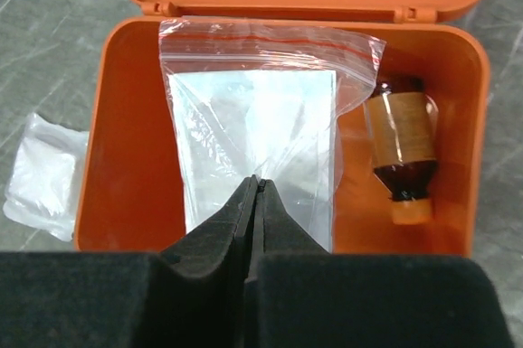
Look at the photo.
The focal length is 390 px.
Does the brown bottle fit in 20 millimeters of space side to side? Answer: Nope
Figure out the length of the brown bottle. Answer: Roughly 102 millimeters
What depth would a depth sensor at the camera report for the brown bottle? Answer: Roughly 270 millimeters
